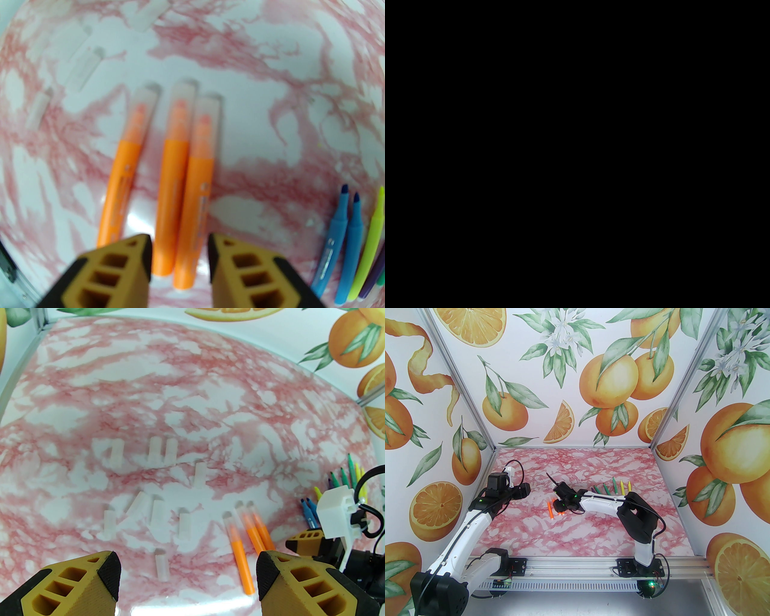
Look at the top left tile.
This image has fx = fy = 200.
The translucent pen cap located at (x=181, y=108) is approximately 1.5 centimeters in width.
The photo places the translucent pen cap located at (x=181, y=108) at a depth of 13.1 centimeters.
